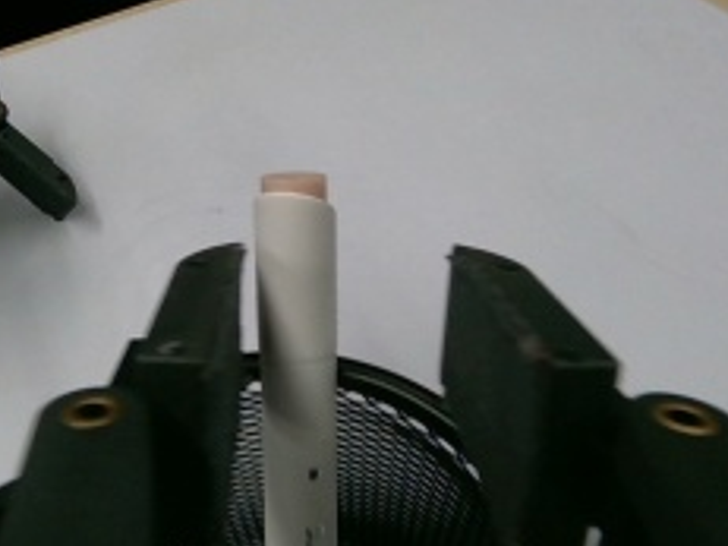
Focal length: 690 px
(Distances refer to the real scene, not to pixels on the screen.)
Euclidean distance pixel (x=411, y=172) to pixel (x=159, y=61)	6.0 inches.
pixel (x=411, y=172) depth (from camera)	11.4 inches.
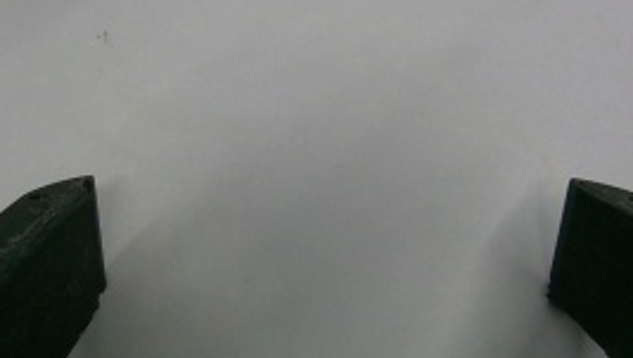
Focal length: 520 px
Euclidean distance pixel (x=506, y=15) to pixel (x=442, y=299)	3.1 inches.
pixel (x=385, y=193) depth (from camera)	4.5 inches.
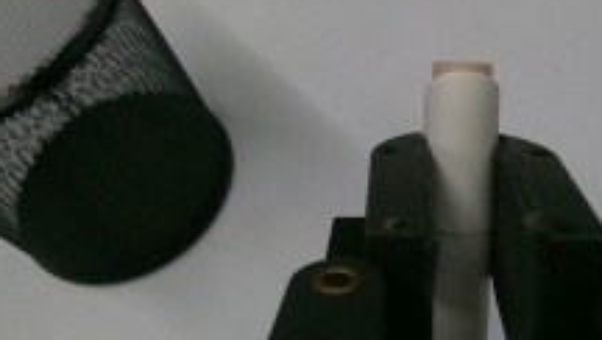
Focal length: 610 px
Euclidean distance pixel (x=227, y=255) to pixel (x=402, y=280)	6.0 inches.
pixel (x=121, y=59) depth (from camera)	7.0 inches.
